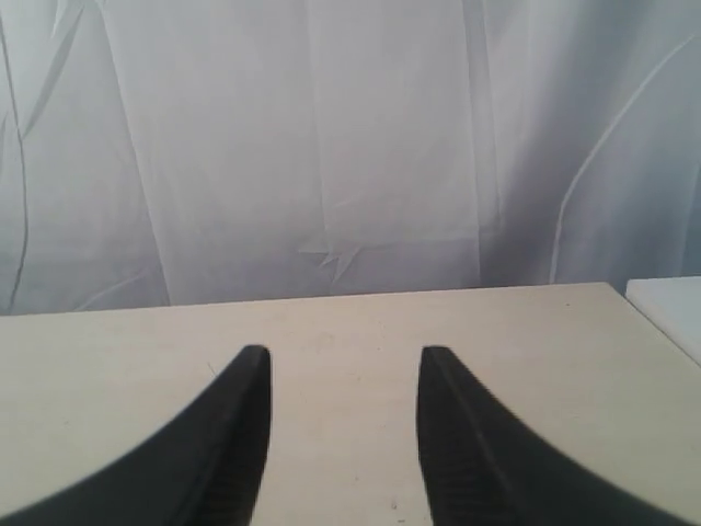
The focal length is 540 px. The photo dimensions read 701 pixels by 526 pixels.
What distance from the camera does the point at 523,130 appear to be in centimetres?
71.3

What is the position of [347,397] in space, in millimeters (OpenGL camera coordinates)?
(-1, -145, -502)

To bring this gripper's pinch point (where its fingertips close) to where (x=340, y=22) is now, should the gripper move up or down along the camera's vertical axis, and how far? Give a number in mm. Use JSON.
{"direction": "up", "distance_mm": 293}

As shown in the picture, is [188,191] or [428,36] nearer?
[428,36]

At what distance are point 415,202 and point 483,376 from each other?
0.973ft

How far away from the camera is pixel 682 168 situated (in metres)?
0.76

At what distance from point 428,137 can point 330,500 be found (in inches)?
18.44

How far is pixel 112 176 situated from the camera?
2.424 ft

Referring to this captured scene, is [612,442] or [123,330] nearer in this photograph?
[612,442]

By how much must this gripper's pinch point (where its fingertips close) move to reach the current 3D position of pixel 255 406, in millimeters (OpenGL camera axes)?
(-16, 2, 21)

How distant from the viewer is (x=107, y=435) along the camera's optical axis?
0.47 metres

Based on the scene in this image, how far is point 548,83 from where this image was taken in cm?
68.9

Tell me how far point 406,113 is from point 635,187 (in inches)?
13.70

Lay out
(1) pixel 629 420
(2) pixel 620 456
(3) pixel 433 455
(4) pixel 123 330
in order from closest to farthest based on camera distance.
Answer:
(3) pixel 433 455 → (2) pixel 620 456 → (1) pixel 629 420 → (4) pixel 123 330

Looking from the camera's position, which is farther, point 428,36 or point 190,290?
point 190,290

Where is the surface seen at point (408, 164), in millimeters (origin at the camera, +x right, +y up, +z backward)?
(80, 102, -728)

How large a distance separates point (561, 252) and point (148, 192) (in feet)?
1.97

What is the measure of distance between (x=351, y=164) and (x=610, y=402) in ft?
1.36

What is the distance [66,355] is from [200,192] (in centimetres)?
26.8

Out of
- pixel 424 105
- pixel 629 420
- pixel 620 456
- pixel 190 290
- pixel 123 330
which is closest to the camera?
pixel 620 456

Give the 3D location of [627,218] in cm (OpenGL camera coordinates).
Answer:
(40.3, 3.2, -78.6)

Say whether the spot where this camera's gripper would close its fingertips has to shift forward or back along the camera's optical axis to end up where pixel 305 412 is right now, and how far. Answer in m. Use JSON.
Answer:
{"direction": "forward", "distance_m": 0.363}

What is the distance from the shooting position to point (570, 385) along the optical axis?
506 millimetres

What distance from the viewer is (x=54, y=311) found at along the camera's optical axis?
830mm

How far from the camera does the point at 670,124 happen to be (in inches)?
28.64

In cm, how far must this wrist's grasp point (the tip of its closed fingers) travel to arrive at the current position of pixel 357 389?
40.6

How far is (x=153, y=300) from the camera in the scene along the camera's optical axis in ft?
2.69
